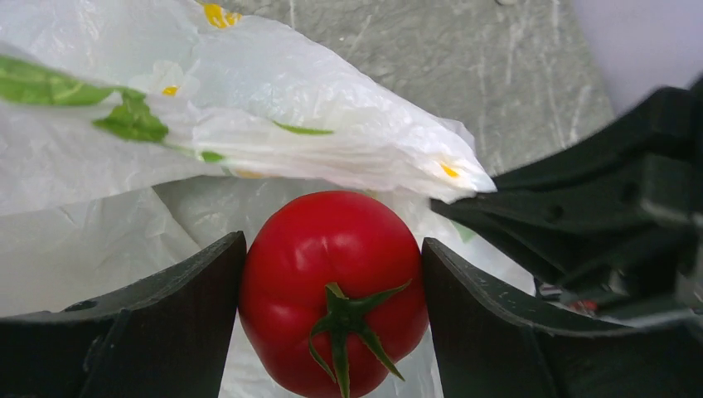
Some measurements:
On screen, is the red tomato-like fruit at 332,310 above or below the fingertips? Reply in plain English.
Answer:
In the camera image, the red tomato-like fruit at 332,310 is below the fingertips.
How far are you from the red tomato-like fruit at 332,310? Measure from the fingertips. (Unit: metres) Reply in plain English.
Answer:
Distance from the fingertips to the red tomato-like fruit at 332,310: 0.042 m.
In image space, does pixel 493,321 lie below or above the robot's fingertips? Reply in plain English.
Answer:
Pixel 493,321 appears below the robot's fingertips in the 2D image.
